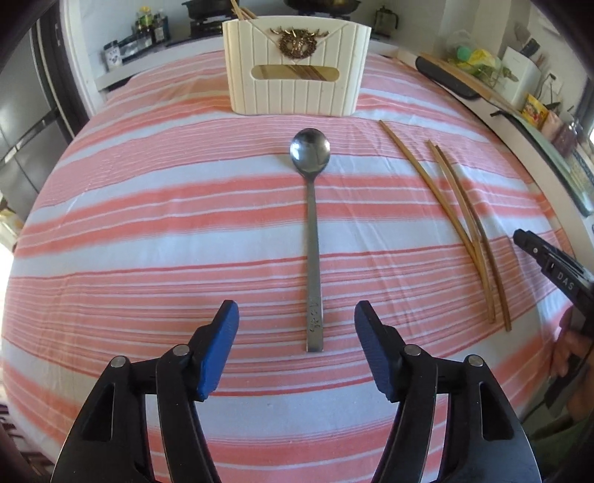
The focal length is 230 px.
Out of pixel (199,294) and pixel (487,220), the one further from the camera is pixel (487,220).
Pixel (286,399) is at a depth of 10 cm.
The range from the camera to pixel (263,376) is 11 cm.
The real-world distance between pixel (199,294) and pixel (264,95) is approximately 22 cm.
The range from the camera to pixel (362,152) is 21 cm.
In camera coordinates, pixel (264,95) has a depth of 22 cm.
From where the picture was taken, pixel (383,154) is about 21 cm away.
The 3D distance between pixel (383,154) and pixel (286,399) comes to 23 cm.
